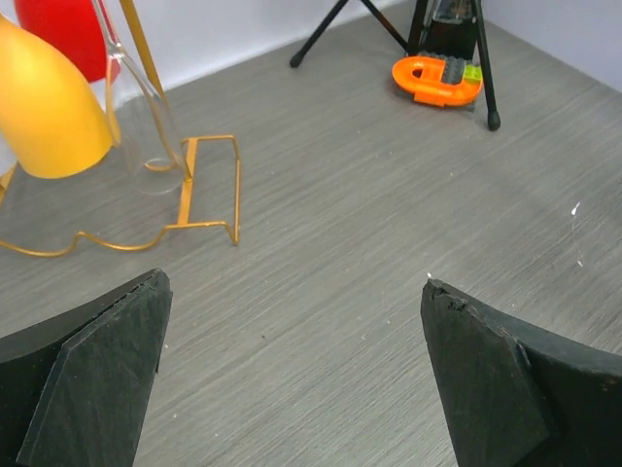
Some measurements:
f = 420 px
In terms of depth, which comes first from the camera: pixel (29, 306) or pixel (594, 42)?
Pixel (29, 306).
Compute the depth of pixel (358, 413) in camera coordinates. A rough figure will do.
41 centimetres.
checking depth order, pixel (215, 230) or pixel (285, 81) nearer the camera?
Pixel (215, 230).
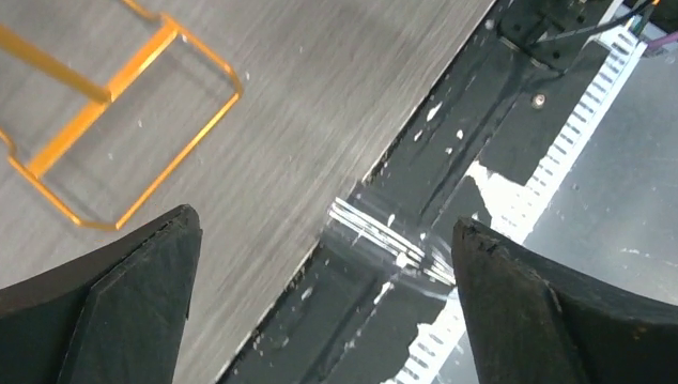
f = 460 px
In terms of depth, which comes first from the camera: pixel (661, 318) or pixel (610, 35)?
Pixel (661, 318).
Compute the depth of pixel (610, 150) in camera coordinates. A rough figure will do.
39 centimetres.
